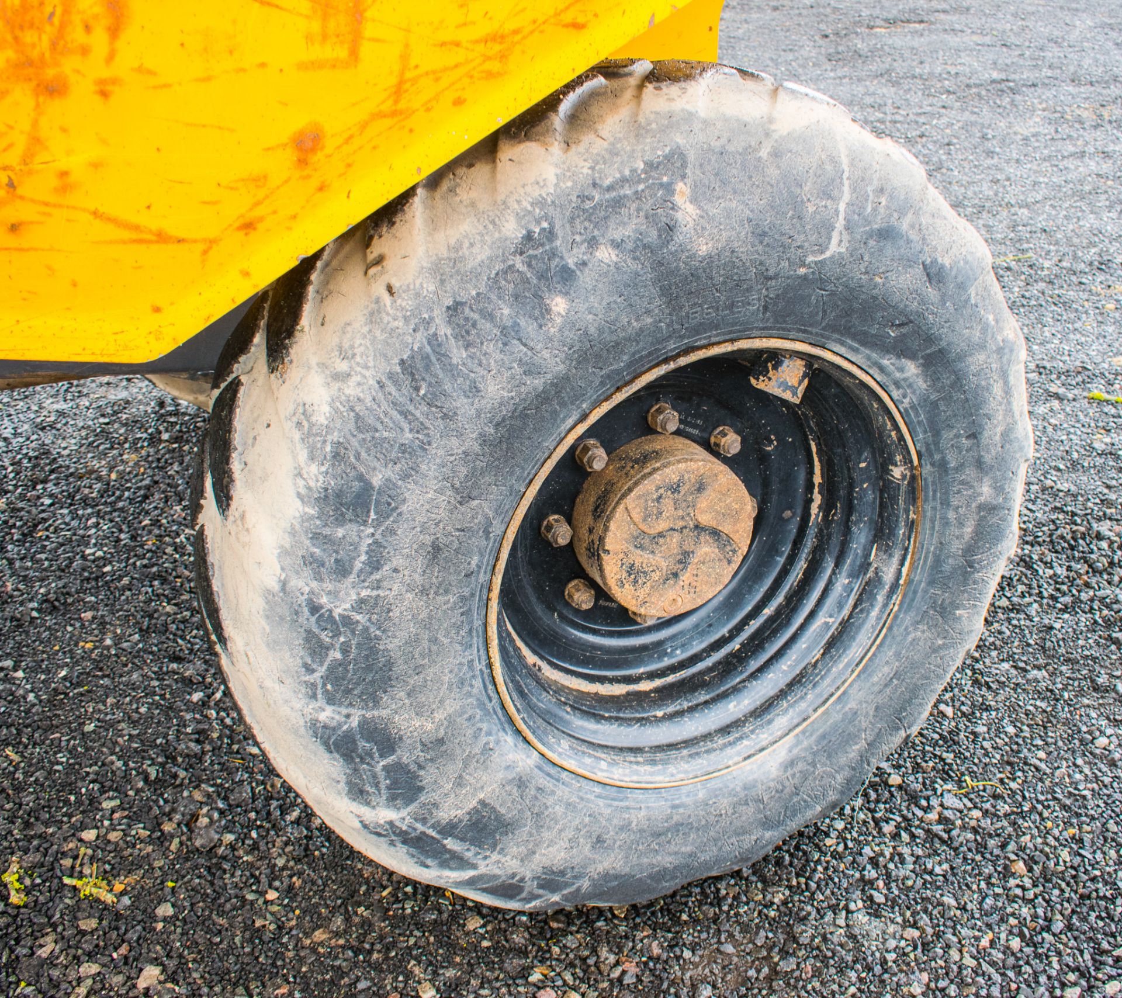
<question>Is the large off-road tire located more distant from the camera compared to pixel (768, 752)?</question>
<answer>no</answer>
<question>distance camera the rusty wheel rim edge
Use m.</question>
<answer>1.31 metres</answer>
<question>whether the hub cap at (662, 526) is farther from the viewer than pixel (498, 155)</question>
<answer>yes</answer>
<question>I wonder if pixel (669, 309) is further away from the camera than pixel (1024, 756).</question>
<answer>no</answer>
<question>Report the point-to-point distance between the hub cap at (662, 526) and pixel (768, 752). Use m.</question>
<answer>0.32 metres</answer>
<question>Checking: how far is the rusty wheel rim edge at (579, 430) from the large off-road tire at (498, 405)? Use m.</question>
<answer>0.11 metres</answer>
